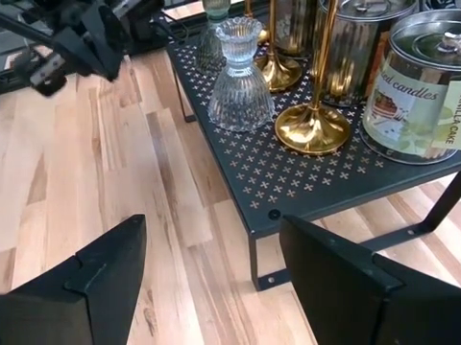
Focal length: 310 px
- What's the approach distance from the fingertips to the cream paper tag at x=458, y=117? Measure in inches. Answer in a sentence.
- In the pointing direction, the distance still to close between the jaws and the cream paper tag at x=458, y=117 is 4.2 in.
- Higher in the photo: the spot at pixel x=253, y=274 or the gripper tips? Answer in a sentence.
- The gripper tips are higher in the photo.
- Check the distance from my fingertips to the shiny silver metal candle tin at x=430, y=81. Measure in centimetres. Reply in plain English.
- Straight-line range from the fingertips to the shiny silver metal candle tin at x=430, y=81: 19.2 cm.
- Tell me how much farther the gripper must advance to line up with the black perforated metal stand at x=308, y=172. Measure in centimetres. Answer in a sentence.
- To be level with the black perforated metal stand at x=308, y=172, the gripper must still advance 15.5 cm.
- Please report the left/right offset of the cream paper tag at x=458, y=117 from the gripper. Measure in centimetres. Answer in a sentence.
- The side-to-side move that centers the gripper on the cream paper tag at x=458, y=117 is 16.6 cm right.
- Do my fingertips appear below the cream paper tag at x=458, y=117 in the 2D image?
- Yes.
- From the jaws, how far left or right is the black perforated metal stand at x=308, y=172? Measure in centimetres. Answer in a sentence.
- Lining my fingers up with the black perforated metal stand at x=308, y=172 takes a sideways move of 9.1 cm right.
